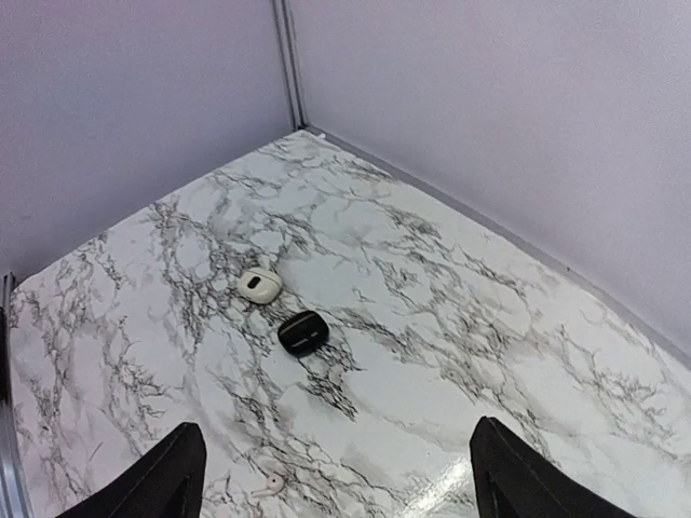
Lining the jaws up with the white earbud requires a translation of 57 mm left and 228 mm down.
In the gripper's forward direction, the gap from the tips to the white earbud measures 116 mm.
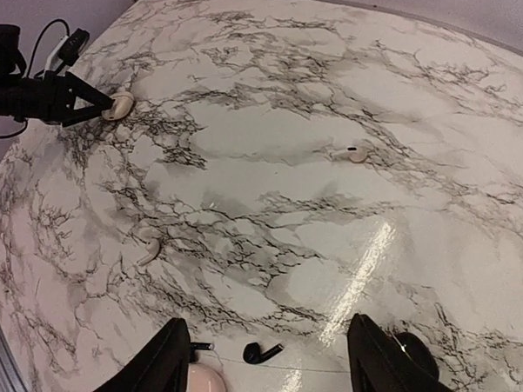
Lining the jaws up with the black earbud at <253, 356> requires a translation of 11 mm left and 124 mm down.
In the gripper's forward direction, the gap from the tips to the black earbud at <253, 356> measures 64 mm.
